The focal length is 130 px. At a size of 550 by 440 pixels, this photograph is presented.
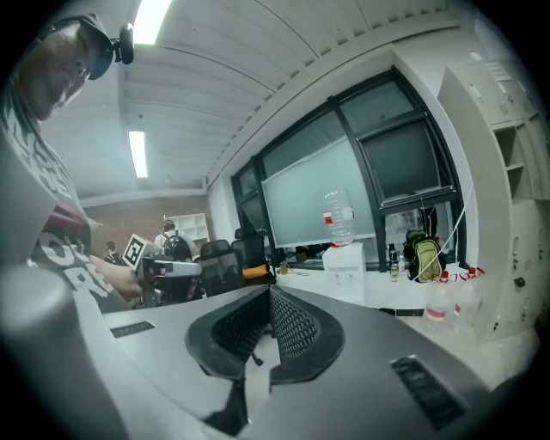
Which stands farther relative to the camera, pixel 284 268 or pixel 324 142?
pixel 284 268

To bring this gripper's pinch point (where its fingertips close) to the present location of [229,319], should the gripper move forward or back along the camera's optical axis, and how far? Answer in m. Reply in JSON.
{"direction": "back", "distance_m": 0.042}

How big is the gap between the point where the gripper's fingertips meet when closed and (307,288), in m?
1.599

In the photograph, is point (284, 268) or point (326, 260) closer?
point (326, 260)

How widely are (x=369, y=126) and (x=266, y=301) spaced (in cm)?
174.0

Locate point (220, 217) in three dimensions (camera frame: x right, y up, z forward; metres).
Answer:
(-1.350, 0.050, 3.132)

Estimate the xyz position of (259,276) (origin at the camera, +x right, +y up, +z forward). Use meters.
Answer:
(-0.199, -0.794, 1.737)

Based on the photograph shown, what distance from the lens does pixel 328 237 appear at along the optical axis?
104.4 centimetres

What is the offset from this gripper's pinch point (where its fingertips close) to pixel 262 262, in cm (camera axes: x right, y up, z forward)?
(-16.9, -59.7, 180.9)

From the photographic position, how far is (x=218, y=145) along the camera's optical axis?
86.24 inches

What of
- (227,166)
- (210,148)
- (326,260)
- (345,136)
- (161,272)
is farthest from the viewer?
(227,166)

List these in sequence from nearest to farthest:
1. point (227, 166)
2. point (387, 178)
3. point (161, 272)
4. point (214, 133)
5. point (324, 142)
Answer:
point (161, 272), point (387, 178), point (324, 142), point (214, 133), point (227, 166)

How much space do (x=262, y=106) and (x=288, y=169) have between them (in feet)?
3.392

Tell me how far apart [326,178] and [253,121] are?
4.642 ft

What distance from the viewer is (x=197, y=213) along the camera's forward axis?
3.210 m

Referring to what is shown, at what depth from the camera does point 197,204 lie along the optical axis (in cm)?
326.4

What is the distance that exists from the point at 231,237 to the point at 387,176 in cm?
293.2

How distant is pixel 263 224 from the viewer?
2.637 metres

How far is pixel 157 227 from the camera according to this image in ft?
8.099

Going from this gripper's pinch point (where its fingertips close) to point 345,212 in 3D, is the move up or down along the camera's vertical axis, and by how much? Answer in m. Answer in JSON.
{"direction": "up", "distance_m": 0.107}

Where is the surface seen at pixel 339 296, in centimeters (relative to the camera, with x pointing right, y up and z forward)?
(54.8, -63.7, 92.7)

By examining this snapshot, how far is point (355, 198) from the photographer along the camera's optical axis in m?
1.378

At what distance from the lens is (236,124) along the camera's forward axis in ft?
5.891

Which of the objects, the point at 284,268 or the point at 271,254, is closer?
the point at 284,268

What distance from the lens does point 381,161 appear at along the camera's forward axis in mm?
1113

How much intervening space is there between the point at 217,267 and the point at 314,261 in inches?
61.25

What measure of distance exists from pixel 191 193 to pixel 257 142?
7.649 ft
